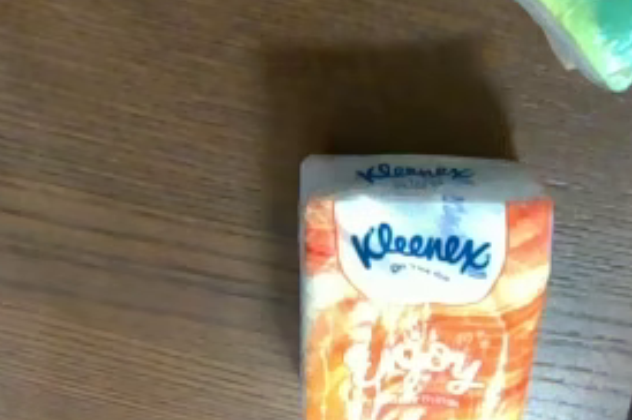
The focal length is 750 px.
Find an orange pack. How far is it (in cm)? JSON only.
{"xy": [427, 227], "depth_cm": 15.4}
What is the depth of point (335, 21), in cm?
16.9
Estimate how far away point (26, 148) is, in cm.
18.2
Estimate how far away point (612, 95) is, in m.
0.173
